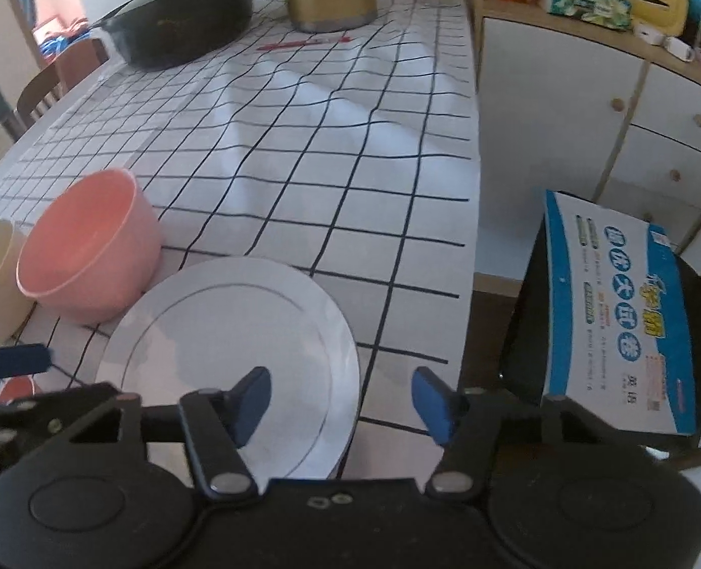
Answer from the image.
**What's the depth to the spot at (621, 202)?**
Estimated at 625 millimetres.

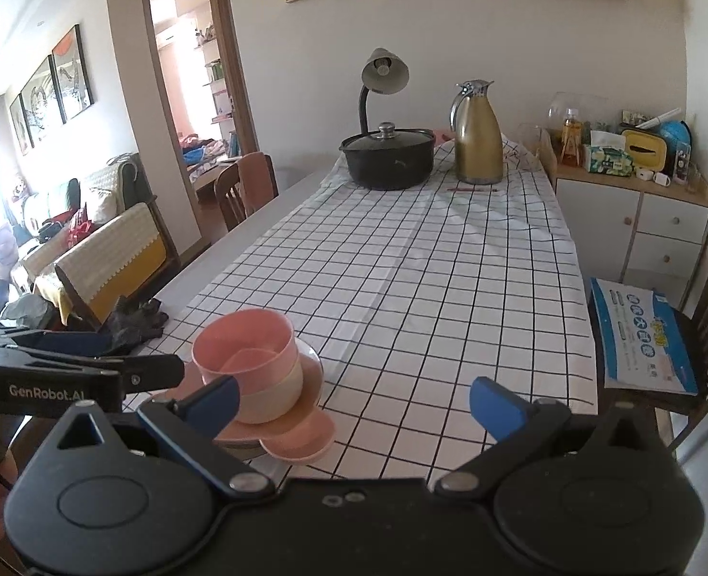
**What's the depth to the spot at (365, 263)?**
Estimated at 657 millimetres.

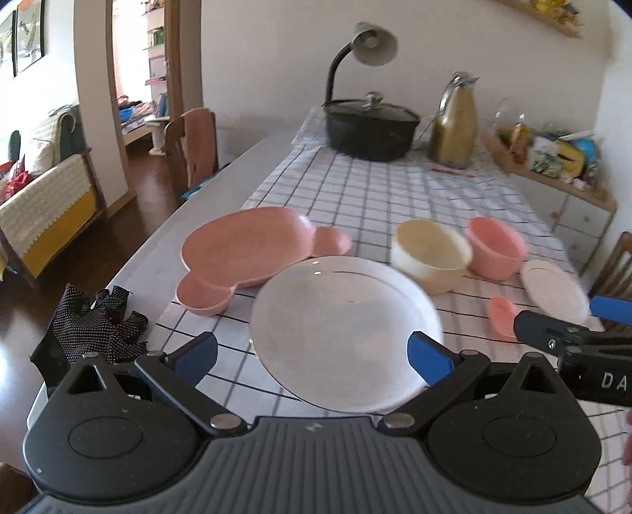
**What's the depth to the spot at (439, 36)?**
Estimated at 814 millimetres.

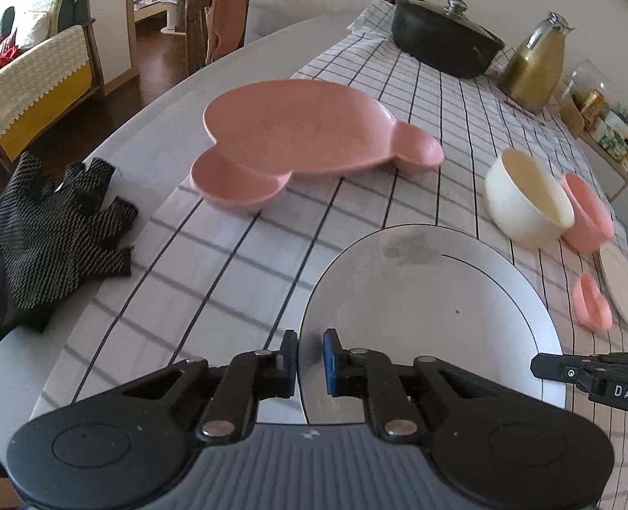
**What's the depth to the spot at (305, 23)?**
Estimated at 566 millimetres.

